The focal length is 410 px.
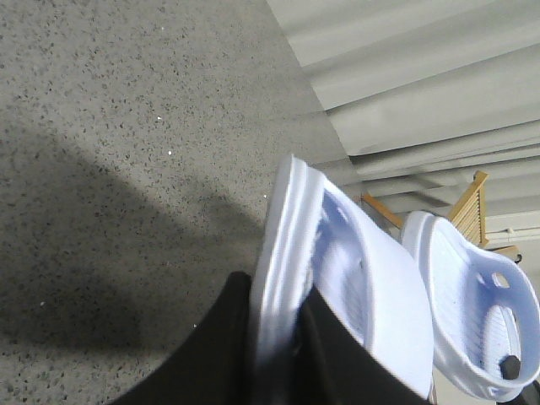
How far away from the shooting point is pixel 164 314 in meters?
0.295

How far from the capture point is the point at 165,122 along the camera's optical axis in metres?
0.330

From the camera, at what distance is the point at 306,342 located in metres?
0.085

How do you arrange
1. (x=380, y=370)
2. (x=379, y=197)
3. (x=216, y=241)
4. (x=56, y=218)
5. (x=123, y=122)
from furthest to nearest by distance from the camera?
(x=379, y=197)
(x=216, y=241)
(x=123, y=122)
(x=56, y=218)
(x=380, y=370)

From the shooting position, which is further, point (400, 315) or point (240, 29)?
point (240, 29)

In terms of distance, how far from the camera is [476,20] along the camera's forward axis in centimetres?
64.6

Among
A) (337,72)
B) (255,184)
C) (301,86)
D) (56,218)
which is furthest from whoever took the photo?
(337,72)

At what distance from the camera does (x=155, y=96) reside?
324 mm

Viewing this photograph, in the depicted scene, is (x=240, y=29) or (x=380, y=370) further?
(x=240, y=29)

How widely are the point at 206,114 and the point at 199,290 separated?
16.1 centimetres

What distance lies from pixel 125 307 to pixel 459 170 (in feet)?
3.175

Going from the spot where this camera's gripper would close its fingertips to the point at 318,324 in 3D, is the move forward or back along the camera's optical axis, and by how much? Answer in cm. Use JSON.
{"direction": "back", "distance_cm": 3.0}

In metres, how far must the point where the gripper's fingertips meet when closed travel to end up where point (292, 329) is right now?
0.025

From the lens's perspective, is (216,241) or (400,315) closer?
(400,315)

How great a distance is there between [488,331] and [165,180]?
0.277m

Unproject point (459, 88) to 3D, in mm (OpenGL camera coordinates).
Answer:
(347, 179, -770)

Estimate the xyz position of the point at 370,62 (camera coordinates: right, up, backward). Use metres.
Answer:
(0.173, 0.213, -0.719)

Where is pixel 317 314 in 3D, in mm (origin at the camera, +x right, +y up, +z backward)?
(10, -28, -90)

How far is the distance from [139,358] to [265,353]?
0.694 ft

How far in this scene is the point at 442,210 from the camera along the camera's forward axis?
1.216 meters

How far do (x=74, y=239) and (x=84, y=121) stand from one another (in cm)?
7.2

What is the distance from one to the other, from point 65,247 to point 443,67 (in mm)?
665

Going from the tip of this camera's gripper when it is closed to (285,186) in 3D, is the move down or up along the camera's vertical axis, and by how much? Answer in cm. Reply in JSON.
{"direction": "up", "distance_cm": 3.3}

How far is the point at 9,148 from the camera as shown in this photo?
0.209 meters

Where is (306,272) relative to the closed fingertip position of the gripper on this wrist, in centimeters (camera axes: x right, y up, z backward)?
(0.9, 1.3, 2.1)

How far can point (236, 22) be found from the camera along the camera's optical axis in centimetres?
48.5

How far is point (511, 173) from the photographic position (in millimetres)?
1024
